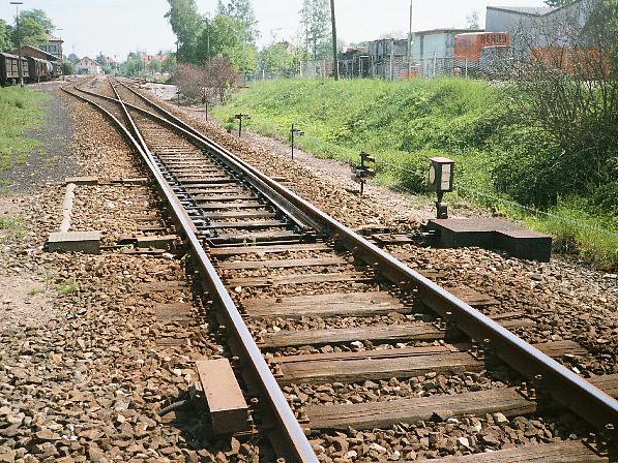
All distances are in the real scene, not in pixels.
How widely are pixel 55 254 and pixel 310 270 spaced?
102 inches

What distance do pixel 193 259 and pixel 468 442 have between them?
390 cm

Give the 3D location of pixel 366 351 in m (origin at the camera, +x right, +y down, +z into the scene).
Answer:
(0.38, 0.79, 4.65)

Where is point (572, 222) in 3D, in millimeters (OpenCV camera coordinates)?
(3107, -104, 8289)

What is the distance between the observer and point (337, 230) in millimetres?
7838

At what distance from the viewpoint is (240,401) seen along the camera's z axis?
3.67 meters

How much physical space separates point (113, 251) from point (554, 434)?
5019 millimetres

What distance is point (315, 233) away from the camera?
8039mm

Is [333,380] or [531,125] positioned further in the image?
[531,125]

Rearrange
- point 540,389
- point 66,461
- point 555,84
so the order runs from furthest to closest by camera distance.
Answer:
point 555,84 → point 540,389 → point 66,461

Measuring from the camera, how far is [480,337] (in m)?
4.78

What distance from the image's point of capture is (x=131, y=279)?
633 cm

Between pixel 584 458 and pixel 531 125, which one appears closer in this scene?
pixel 584 458

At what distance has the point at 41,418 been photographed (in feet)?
12.4

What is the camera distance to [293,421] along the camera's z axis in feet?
11.5

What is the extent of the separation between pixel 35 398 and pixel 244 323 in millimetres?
1462

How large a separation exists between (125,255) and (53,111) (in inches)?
1022

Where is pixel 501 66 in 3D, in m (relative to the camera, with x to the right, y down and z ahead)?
(3.45, -2.96, 12.63)

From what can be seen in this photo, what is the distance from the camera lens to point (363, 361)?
4.50 m

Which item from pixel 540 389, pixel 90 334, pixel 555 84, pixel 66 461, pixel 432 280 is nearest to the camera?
pixel 66 461

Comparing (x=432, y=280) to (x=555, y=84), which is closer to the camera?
(x=432, y=280)

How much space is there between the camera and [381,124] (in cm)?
2115

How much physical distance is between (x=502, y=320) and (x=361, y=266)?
1.82 metres
